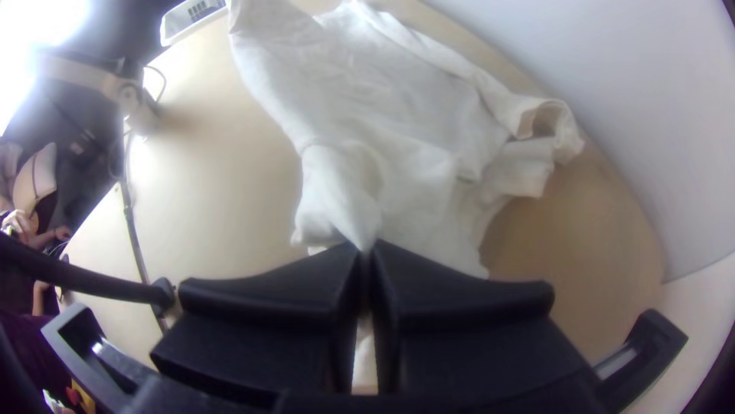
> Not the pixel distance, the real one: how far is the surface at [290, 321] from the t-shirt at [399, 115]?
34.6 cm.
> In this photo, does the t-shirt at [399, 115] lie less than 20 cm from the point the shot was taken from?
Nope.
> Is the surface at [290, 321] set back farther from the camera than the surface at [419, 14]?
Nope.
